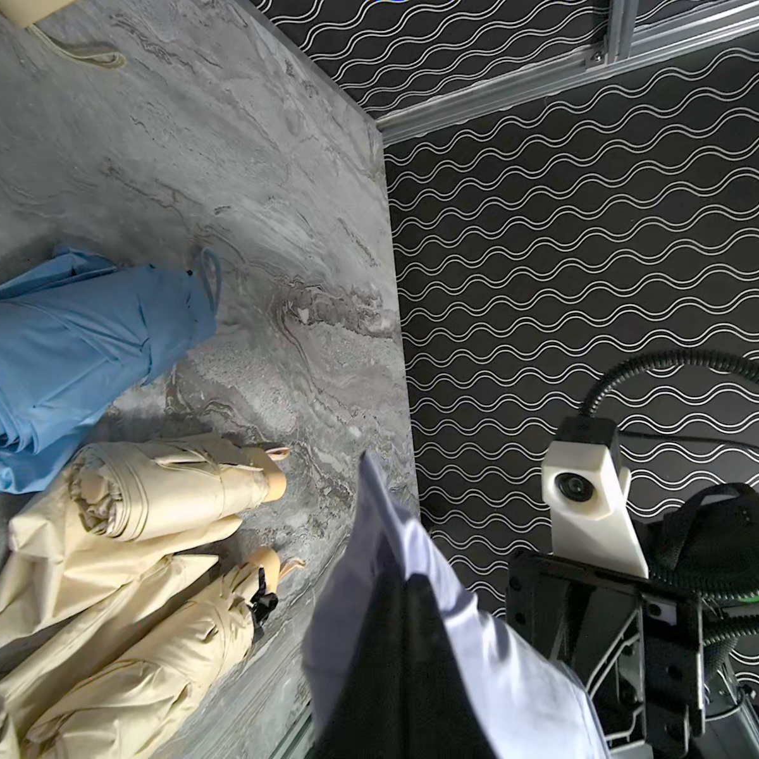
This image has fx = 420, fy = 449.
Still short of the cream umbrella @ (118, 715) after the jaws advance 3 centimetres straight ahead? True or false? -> true
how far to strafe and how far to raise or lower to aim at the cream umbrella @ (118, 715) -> left 16.0 centimetres, then down 18.4 centimetres
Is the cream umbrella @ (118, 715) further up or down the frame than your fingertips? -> down
